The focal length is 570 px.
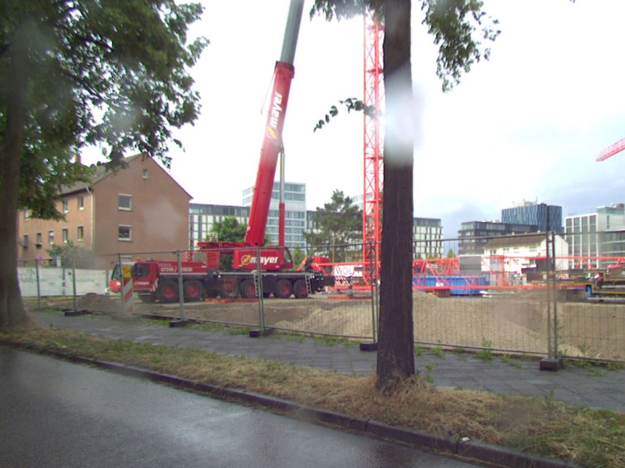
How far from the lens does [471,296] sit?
29.5ft

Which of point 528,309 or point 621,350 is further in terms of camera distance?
point 528,309

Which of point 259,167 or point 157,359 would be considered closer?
point 157,359

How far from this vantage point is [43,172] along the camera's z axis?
24137mm

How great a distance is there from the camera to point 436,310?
996 inches

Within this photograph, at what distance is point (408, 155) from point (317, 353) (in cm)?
507

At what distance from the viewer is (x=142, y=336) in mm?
13608

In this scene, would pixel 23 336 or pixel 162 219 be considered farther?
pixel 162 219

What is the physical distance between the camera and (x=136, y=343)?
12305 mm

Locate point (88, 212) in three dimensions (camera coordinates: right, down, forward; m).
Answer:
(-19.58, -1.77, 52.06)

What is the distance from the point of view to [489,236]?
8.84 metres

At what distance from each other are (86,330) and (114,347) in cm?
444

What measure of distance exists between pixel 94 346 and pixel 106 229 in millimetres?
42819

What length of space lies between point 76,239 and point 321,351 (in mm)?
48287

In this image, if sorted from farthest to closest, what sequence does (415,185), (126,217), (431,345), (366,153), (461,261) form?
(366,153) → (126,217) → (431,345) → (461,261) → (415,185)

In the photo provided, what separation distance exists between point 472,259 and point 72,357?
7.34 m

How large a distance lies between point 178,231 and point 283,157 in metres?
18.8

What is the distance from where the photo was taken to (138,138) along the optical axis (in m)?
17.1

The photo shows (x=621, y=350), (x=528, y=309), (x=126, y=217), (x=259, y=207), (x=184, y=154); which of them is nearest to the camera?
(x=184, y=154)

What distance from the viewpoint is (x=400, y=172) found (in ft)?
19.8

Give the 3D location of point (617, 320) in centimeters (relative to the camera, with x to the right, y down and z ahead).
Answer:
(1631, 450, 2875)

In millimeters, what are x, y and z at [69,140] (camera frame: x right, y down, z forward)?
(-7639, -2873, 18850)

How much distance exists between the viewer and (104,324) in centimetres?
1689
